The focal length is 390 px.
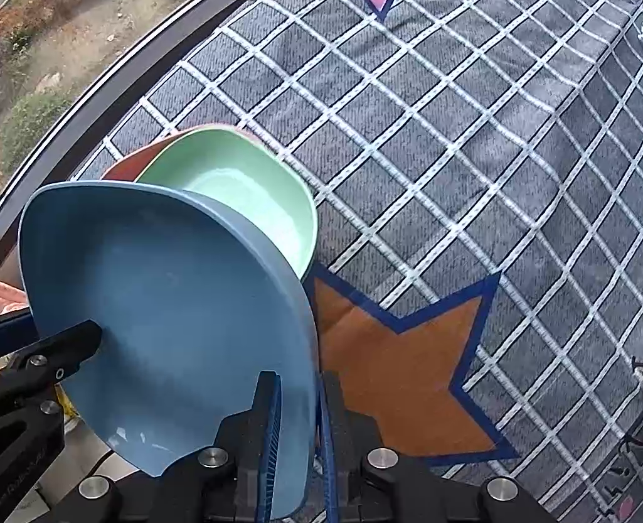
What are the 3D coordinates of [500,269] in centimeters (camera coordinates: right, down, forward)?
(11.1, 0.4, 22.3)

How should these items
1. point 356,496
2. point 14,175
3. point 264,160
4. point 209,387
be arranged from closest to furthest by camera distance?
point 356,496
point 209,387
point 264,160
point 14,175

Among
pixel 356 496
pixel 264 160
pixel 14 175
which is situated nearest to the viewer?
pixel 356 496

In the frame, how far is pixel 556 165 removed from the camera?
22.4 centimetres

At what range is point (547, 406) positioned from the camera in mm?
212

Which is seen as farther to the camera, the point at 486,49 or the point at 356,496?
the point at 486,49

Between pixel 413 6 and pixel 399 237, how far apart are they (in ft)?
0.60

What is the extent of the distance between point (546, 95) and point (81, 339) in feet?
1.03

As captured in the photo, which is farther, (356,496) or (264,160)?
(264,160)

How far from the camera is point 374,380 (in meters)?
0.22

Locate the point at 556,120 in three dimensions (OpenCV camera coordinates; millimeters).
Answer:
(167, -102, 225)

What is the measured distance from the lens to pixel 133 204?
11.7cm

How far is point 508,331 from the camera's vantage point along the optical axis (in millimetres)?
219

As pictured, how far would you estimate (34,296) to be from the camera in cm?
12.7

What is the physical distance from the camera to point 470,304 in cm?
22.3

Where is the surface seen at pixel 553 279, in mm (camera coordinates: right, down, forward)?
(151, 10, 219)

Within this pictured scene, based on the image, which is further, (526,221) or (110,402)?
(526,221)

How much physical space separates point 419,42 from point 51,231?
0.26 meters

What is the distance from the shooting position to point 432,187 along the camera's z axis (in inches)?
9.12

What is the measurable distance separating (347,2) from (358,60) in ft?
0.18

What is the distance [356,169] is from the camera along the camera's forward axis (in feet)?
0.77

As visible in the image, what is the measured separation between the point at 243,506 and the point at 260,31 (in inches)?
11.10

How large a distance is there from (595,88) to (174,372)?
336 mm
